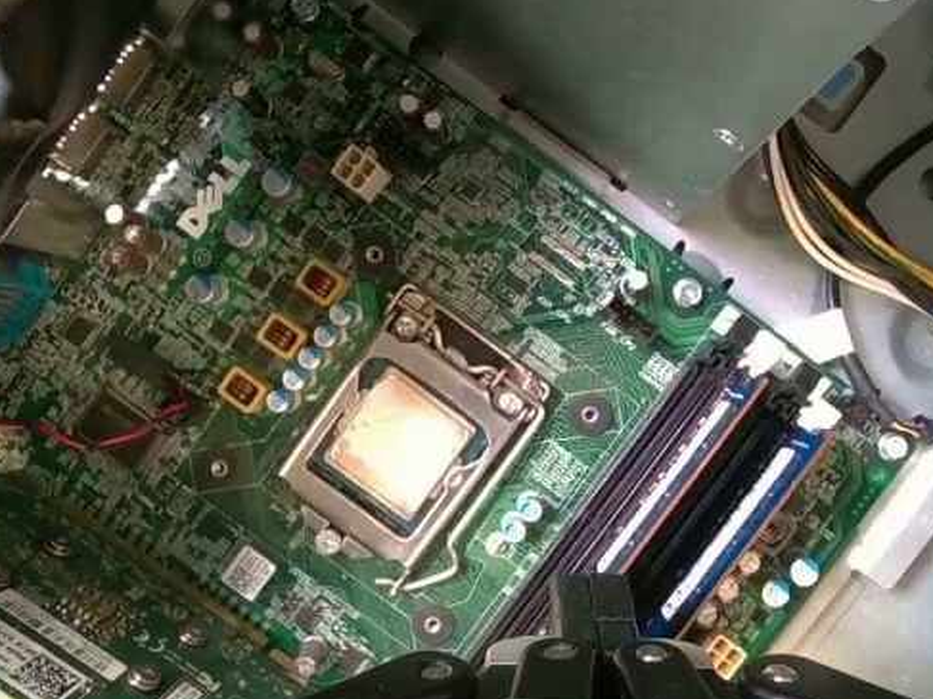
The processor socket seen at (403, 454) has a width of 5.0 cm.
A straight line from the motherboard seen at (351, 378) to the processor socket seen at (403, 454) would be 2.5 cm long.
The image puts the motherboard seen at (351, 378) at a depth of 20.9 cm.
